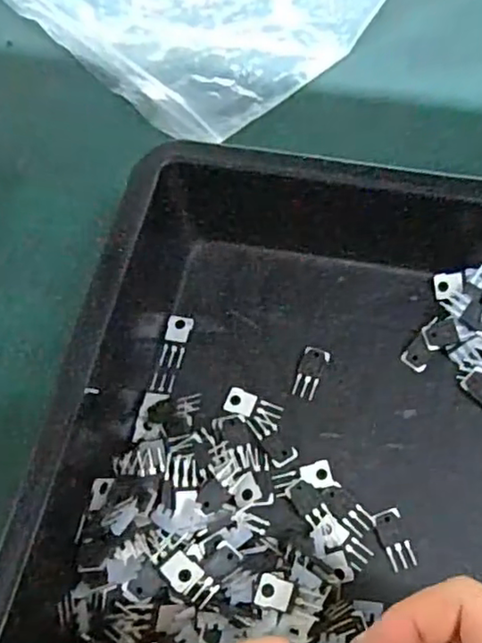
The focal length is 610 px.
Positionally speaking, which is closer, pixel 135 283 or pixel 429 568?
pixel 429 568

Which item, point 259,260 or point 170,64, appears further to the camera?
point 170,64

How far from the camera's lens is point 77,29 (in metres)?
0.557

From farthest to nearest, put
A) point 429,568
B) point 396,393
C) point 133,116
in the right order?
point 133,116 > point 396,393 > point 429,568

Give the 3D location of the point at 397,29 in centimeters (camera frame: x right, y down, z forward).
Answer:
(12.5, -22.6, 50.9)

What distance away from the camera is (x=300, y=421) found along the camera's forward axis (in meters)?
0.360

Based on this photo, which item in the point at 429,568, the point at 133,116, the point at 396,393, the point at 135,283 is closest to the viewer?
the point at 429,568

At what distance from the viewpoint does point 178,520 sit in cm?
31.7

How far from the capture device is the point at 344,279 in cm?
40.6

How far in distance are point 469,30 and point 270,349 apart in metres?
0.312

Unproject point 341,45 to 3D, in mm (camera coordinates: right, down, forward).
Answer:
(81, -212, 511)

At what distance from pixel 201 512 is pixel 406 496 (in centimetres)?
11.6

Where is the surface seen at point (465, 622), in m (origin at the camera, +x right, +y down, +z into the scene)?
(0.076, 0.103, 0.192)

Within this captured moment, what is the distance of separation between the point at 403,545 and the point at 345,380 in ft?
0.340

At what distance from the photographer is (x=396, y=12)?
0.513m

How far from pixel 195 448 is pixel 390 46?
0.356m

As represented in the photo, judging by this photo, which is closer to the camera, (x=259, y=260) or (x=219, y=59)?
(x=259, y=260)

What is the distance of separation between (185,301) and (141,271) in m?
0.034

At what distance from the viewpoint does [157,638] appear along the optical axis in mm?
292

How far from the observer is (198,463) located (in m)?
0.337

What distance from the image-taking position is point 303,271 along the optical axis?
41.2 cm

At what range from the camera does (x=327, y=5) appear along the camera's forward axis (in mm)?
535

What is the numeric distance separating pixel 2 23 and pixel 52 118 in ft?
0.428
